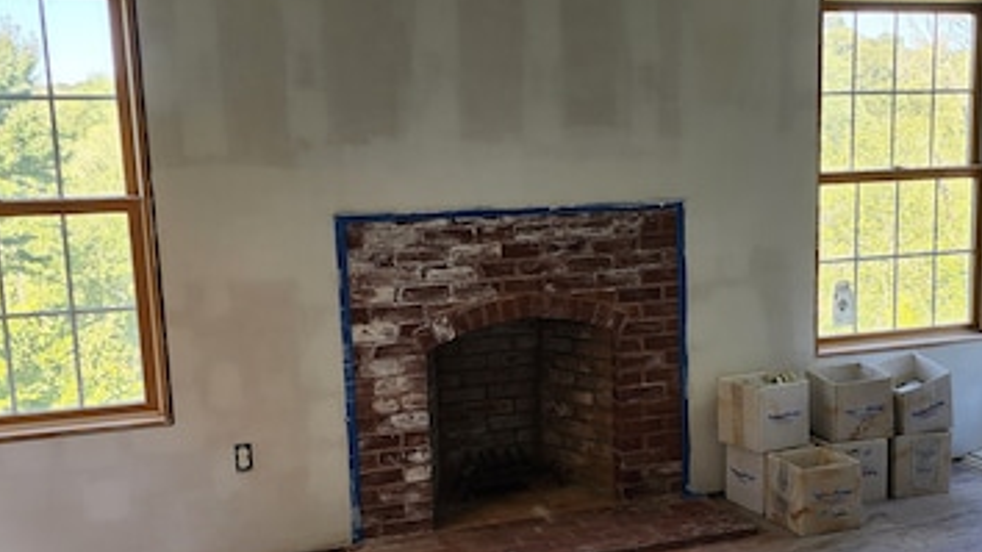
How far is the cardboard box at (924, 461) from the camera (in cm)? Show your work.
Endpoints: (919, 433), (919, 497)
True span ≈ 31.2 cm
Span in pixels = 497 - 433 = 64 px
Focal length ≈ 1150 px
Distance = focal length × true span / span in pixels = 1150 × 31.2 / 64 = 560.6 cm
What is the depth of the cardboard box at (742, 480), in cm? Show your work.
Endpoints: (744, 449), (744, 510)
True span ≈ 28.8 cm
Span in pixels = 510 - 449 = 61 px
Distance = focal length × true span / span in pixels = 1150 × 28.8 / 61 = 543.0 cm
